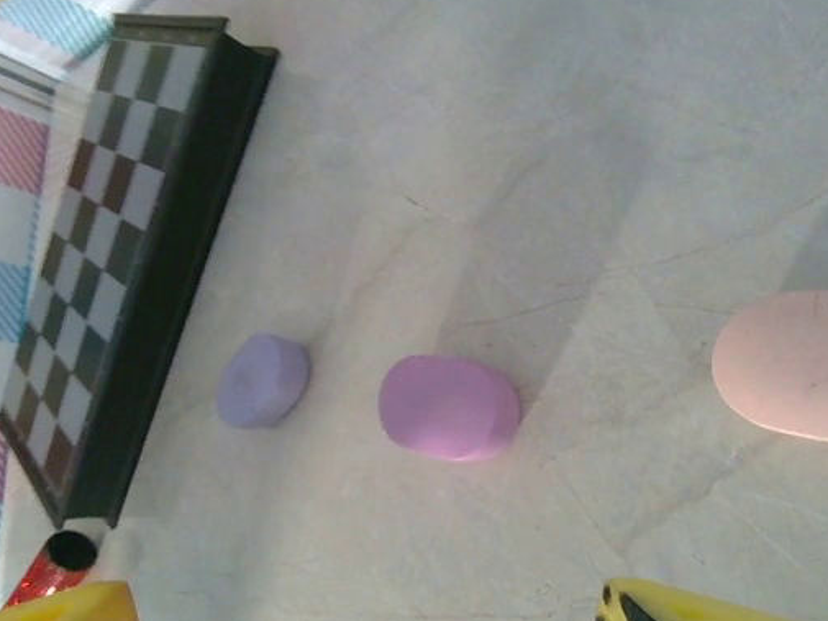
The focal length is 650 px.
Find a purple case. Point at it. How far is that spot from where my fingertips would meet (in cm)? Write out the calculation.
Where the fingertips would meet: at (364, 613), depth ≈ 9.3 cm
Purple case: at (450, 407), depth ≈ 25.3 cm
Ahead = object depth - fingertip depth = 25.3 - 9.3 = 16.0 cm
Right of the fingertips ≈ 3.6 cm
Down from the fingertips ≈ -2.1 cm
Total distance = sqrt(ahead^2 + right^2 + down^2) = sqrt(16.0^2 + 3.6^2 + (-2.1)^2) = 16.5 cm
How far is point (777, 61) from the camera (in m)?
0.21
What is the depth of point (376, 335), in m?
0.32
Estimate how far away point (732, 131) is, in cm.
21.9
